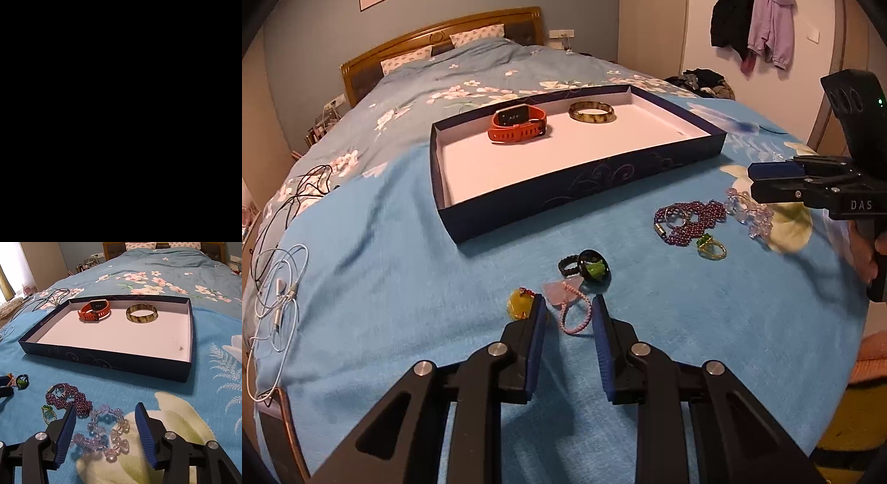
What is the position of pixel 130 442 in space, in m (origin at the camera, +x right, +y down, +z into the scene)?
(0.011, 0.073, 0.125)

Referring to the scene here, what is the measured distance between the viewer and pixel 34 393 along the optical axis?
7.30 inches

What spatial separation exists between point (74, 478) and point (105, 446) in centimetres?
4.4

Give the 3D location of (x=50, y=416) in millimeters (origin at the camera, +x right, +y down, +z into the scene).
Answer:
(-83, 63, 156)

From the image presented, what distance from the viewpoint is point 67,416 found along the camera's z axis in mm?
95

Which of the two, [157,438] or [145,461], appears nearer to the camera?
[157,438]

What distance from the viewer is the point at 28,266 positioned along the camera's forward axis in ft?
5.635

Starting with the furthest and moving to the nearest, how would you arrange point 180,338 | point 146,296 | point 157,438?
1. point 146,296
2. point 180,338
3. point 157,438

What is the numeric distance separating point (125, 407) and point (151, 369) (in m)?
0.051

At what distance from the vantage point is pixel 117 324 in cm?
27.4

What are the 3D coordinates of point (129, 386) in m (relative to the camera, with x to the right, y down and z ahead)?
(0.010, 0.027, 0.172)

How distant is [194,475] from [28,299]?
8.714ft

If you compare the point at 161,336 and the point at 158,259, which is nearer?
the point at 161,336

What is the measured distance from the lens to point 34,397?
0.590 feet

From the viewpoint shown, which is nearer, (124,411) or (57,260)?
(124,411)

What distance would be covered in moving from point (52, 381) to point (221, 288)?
0.944 metres

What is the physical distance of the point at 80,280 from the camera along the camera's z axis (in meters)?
1.048

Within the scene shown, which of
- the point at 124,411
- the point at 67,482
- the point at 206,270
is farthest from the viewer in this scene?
the point at 206,270

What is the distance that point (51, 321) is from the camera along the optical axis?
323 millimetres

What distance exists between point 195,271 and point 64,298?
3.246ft

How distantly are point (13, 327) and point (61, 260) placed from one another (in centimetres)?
275.6

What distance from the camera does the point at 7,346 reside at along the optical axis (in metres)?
0.308

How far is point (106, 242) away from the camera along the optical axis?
5.913 feet
